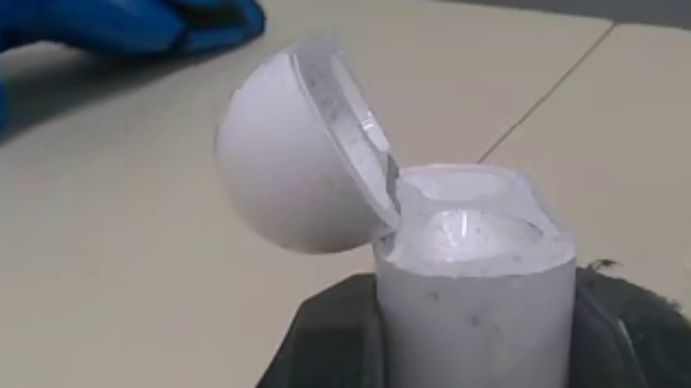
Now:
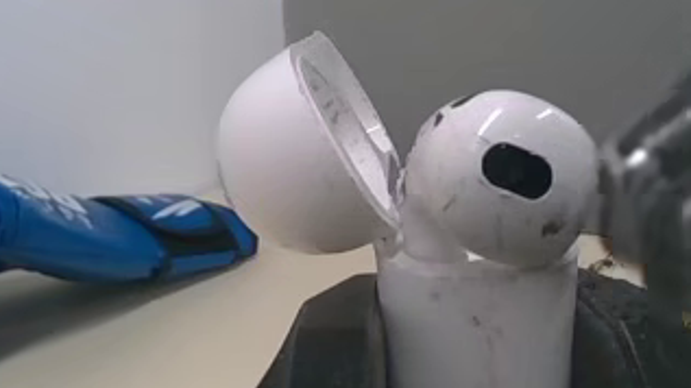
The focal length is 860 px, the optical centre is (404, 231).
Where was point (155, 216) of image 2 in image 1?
out of view
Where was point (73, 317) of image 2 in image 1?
[98, 87]
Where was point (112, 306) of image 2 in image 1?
[134, 77]
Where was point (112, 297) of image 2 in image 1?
[132, 70]
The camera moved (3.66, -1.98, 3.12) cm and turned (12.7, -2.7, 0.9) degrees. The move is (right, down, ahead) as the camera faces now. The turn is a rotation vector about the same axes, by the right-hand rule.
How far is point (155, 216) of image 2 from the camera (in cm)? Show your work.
Same point in image 1: out of view, so can't triangulate
Estimated depth ~ 57.5 cm
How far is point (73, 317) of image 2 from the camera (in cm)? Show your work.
Same point in image 1: (98, 87)
Lens distortion: small
Without the rotation = (98, 87) rotated by (-12.7, 2.7, -0.9) degrees = (146, 284)
Shift in x = 146 - 73 = 73 px
Pixels from centre = 146 - 404 = -258 px
Depth = (focal length * move right - pixels from centre * move ahead) / shift = (860 * 3.66 - (-258) * 3.12) / 73 = (3147.6 - (-804.96)) / 73 = 3952.56 / 73 = 54.1 cm
